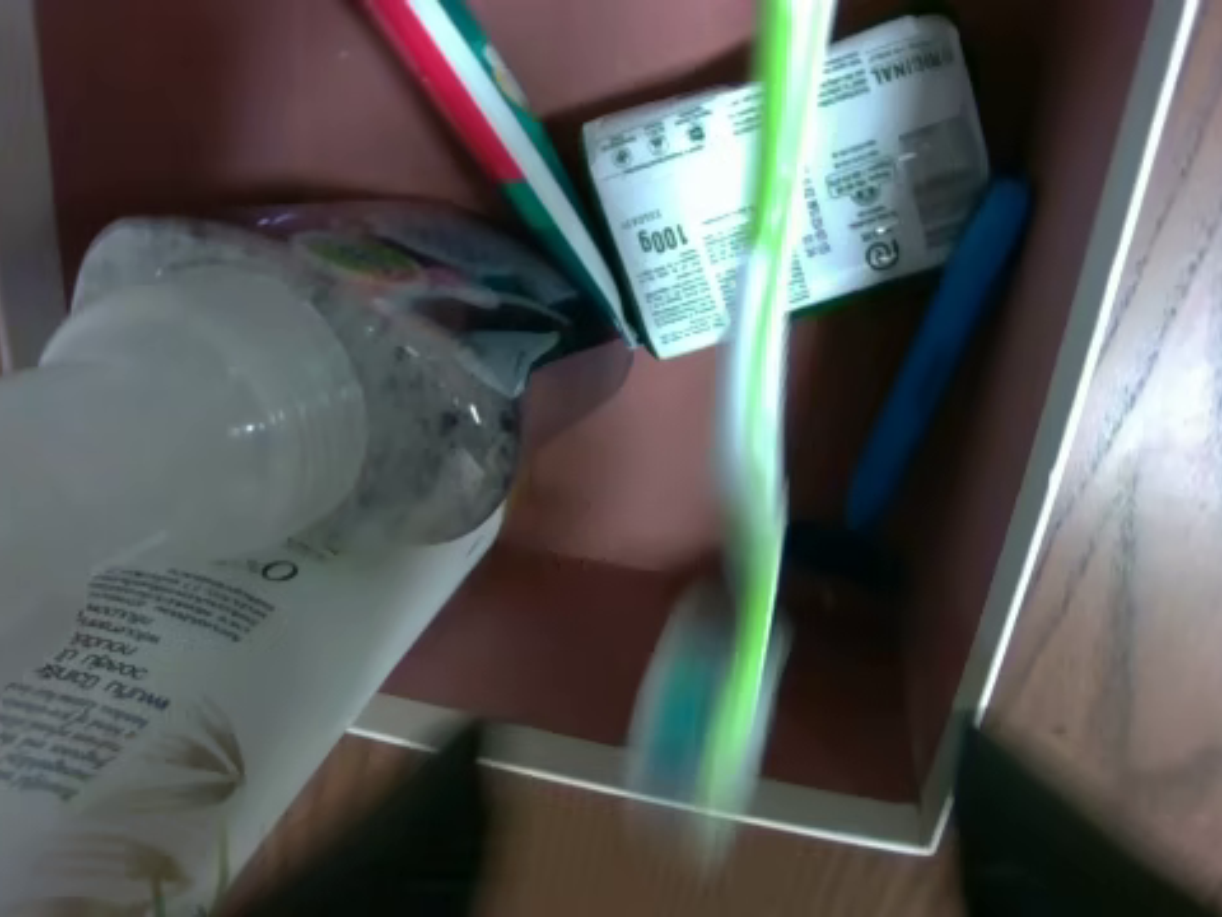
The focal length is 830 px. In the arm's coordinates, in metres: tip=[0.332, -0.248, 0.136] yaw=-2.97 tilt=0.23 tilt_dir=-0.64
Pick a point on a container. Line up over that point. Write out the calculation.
Container: at (222, 100)
Spot straight below the gripper: (780, 436)
Gap right in the image: about -0.141 m
Gap up in the image: about 0.084 m
Image right, in the arm's axes = (cos(yaw), sin(yaw)) = (cos(-2.97), sin(-2.97)) = (-0.985, -0.171)
Image up, in the arm's axes = (-sin(yaw), cos(yaw)) = (0.171, -0.985)
Move = gap right * image right + gap up * image up = -0.141 * (-0.985, -0.171) + 0.084 * (0.171, -0.985) = (0.153, -0.059) m
Goal = tip + move = (0.332, -0.248) + (0.153, -0.059) = (0.485, -0.307) m
Distance to move = sqrt(0.153^2 + (-0.059)^2) = 0.164 m
Lined up before moving (within 0.02 m)? 0.164 >= 0.02, so no
